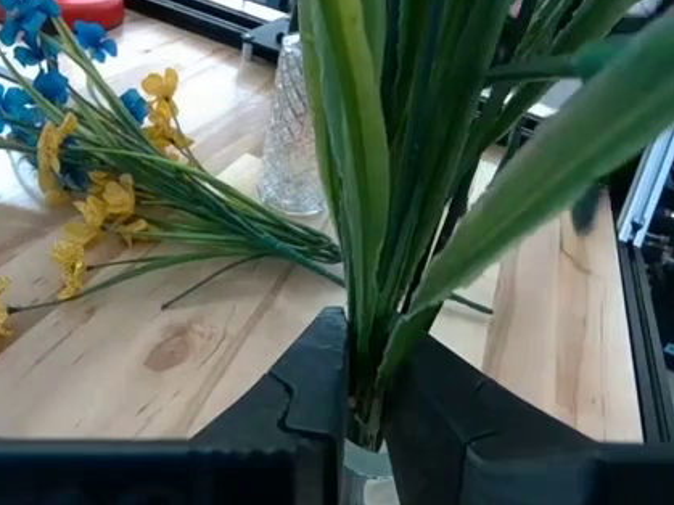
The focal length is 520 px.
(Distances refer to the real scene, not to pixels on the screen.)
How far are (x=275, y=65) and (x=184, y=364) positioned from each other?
17.56 inches

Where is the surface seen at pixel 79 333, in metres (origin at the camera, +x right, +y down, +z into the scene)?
(-0.134, 0.042, 0.267)

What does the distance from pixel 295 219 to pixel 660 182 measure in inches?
13.84

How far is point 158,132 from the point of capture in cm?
35.6

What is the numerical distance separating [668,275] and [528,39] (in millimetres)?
603

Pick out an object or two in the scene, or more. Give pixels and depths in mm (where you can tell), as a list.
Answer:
- diamond-cut glass vase (301,131)
- bundled green stems (362,301): 93 mm

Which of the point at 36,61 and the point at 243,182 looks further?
the point at 243,182

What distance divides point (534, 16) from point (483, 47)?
0.012m

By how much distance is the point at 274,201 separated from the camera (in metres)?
0.394

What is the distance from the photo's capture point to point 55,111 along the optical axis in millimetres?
318

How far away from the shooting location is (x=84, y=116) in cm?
33.3

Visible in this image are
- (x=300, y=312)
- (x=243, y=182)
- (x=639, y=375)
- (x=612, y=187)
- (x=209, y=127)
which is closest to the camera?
(x=300, y=312)

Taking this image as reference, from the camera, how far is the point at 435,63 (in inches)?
3.11

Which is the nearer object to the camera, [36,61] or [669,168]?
[36,61]

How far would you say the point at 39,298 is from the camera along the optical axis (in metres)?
0.277

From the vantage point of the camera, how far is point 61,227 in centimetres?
32.2

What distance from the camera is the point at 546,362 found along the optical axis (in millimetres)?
338

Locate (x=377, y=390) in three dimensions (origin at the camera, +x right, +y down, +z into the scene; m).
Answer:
(0.008, 0.026, 0.099)
